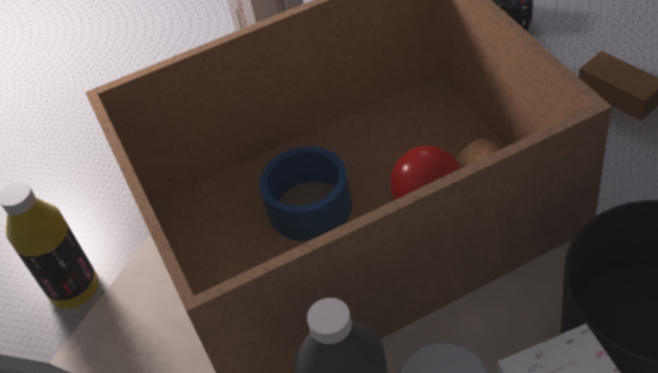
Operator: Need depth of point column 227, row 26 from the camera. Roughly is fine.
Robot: 118cm
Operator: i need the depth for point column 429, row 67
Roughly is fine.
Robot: 103cm
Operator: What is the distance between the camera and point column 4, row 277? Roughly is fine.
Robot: 93cm
